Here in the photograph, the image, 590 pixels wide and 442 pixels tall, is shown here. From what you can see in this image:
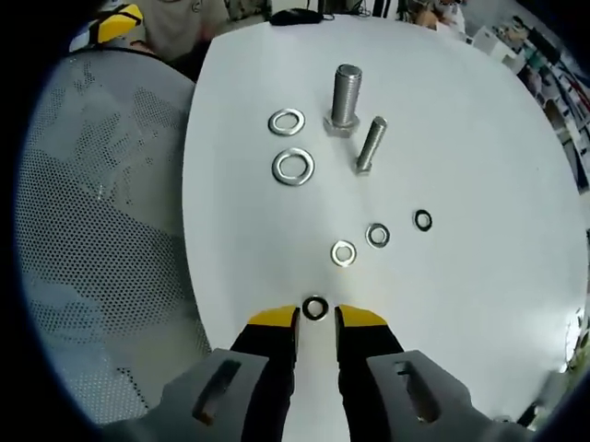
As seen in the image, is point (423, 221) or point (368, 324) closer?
point (368, 324)

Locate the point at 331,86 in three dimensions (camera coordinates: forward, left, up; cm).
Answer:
(18.2, -2.5, 15.4)

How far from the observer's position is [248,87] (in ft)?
0.616

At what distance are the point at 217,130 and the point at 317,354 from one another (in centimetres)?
22.9

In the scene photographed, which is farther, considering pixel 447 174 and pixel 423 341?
pixel 447 174

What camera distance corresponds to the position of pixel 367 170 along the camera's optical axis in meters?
0.150

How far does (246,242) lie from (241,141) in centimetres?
9.7

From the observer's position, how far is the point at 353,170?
155 mm

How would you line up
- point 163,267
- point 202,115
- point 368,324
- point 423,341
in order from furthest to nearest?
point 202,115
point 163,267
point 423,341
point 368,324

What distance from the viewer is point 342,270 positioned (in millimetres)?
137

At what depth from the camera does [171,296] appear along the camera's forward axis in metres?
0.146

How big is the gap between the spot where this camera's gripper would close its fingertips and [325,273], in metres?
0.020

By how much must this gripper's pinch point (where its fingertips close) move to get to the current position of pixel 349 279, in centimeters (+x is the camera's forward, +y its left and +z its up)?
(0.8, -1.8, 1.3)

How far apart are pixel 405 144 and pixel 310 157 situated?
3.67 inches

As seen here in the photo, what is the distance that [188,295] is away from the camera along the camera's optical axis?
0.526 ft

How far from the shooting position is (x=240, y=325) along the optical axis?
0.425 ft

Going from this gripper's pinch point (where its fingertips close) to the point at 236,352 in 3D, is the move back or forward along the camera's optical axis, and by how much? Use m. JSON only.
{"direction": "back", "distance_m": 0.070}

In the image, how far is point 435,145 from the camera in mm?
161

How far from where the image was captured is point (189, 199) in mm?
156

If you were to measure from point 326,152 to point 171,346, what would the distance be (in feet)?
0.798

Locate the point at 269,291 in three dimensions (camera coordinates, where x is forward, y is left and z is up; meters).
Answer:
(0.135, 0.029, -0.052)

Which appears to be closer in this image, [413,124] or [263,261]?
[263,261]

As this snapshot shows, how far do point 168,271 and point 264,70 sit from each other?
0.874 feet

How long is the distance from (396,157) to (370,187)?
1.71 inches

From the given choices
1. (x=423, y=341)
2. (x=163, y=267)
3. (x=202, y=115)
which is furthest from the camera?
(x=202, y=115)

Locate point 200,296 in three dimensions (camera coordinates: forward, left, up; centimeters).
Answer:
(13.6, 9.1, -6.2)

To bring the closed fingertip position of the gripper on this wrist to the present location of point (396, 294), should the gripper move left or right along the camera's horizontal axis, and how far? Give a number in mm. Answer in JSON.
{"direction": "right", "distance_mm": 55}
